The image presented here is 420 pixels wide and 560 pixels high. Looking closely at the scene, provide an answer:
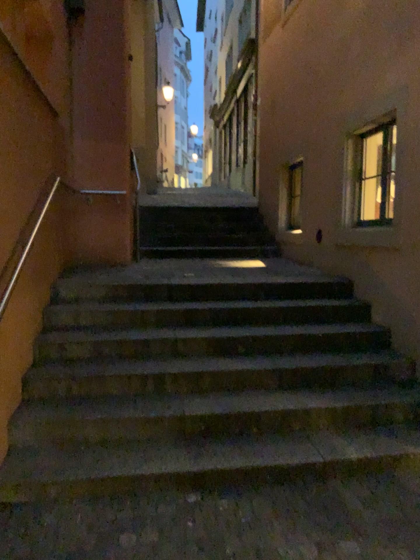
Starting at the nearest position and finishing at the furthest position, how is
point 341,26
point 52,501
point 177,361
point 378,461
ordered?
point 52,501, point 378,461, point 177,361, point 341,26

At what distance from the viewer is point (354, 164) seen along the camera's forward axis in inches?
178

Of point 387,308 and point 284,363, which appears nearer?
point 284,363

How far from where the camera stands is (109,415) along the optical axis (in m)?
2.82

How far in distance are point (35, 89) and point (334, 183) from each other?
2993 mm

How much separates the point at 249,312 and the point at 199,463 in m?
1.61

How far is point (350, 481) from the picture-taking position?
8.63ft

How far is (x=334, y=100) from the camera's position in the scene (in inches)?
187

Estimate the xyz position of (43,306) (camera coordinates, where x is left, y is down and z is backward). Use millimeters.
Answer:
(1328, 260, -3752)

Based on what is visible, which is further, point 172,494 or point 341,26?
point 341,26

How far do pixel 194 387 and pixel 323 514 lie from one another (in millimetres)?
1184

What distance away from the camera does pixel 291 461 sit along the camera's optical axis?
2.63m

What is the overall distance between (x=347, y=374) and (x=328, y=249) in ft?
6.03

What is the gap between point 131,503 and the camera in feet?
7.77

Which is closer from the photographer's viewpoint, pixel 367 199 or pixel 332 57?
pixel 367 199

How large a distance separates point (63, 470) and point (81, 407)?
45 cm

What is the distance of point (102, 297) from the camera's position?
4.03 m

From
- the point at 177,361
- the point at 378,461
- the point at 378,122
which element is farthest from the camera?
the point at 378,122

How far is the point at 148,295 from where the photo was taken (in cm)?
412

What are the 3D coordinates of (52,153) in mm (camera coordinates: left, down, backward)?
(1367, -1054, -4078)

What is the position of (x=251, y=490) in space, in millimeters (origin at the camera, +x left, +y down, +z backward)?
(-232, 1179, -2549)

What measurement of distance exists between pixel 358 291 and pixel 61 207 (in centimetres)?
285

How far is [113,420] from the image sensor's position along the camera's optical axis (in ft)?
9.10
